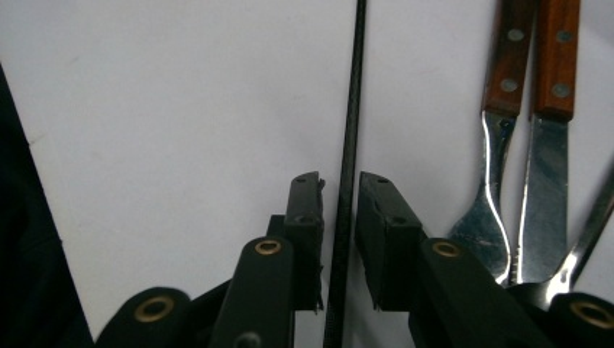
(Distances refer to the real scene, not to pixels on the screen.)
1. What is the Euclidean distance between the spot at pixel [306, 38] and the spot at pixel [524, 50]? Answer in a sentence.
The spot at pixel [524, 50] lies at a distance from the spot at pixel [306, 38] of about 9.3 centimeters.
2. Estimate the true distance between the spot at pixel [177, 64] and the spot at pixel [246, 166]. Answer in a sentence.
The straight-line distance between the spot at pixel [177, 64] and the spot at pixel [246, 166] is 6.6 centimeters.
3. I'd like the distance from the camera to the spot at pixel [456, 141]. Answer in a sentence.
The camera is separated from the spot at pixel [456, 141] by 12.3 centimeters.
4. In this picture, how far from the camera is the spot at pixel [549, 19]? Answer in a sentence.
The camera sees the spot at pixel [549, 19] at a depth of 13.2 centimeters.
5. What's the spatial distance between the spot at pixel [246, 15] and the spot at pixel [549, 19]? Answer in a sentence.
In the real scene, the spot at pixel [246, 15] and the spot at pixel [549, 19] are separated by 13.6 centimeters, point to point.
